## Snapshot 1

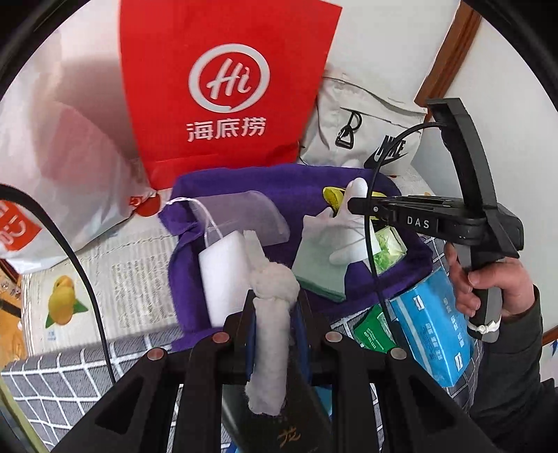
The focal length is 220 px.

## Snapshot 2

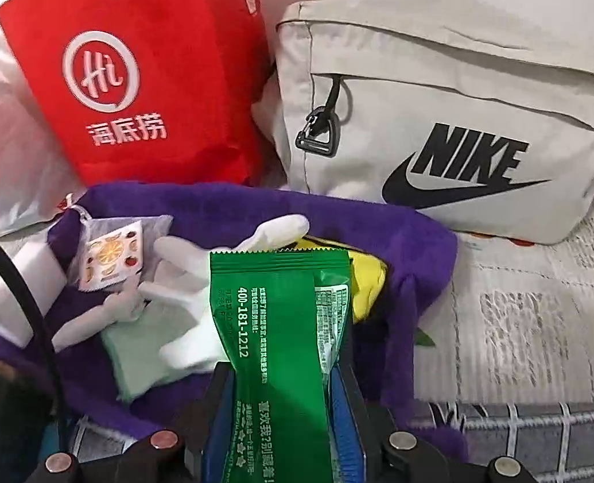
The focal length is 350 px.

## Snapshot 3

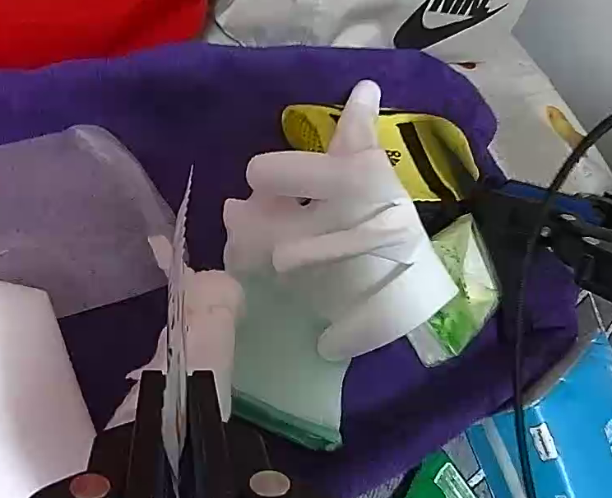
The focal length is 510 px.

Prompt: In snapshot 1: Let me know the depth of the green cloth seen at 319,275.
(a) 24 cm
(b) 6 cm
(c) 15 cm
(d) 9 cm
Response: (a)

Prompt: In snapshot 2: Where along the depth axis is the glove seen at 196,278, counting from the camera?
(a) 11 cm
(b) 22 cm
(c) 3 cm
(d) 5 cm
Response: (b)

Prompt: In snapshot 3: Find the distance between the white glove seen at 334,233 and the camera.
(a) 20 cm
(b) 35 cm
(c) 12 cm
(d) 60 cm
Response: (a)

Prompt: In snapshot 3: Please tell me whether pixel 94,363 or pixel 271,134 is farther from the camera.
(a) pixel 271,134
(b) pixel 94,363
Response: (a)

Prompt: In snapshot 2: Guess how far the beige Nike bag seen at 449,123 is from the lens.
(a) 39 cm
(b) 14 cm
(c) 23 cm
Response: (c)

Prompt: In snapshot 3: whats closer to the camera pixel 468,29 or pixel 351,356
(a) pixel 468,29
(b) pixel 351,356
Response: (b)

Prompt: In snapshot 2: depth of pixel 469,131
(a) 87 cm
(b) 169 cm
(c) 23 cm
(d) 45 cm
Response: (c)

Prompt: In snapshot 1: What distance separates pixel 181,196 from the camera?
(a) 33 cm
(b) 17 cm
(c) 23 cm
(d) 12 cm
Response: (c)

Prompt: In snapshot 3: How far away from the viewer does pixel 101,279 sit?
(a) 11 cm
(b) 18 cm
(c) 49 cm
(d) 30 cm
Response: (b)

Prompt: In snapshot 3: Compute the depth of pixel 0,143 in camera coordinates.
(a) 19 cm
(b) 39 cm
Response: (a)

